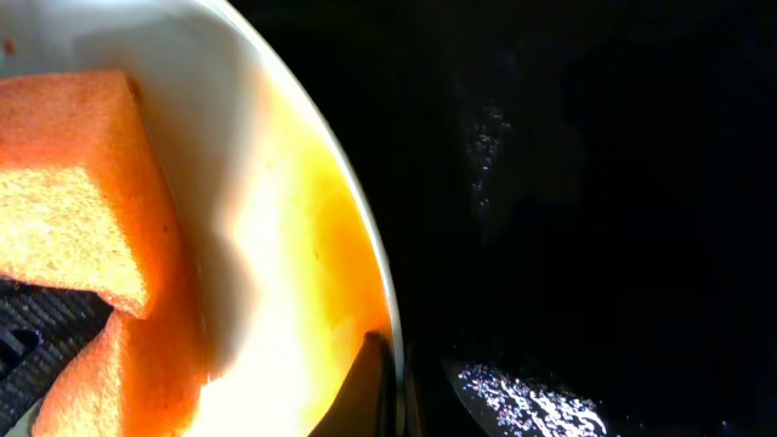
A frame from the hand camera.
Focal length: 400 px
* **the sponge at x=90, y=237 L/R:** Left
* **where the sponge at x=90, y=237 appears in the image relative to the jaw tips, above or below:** Above
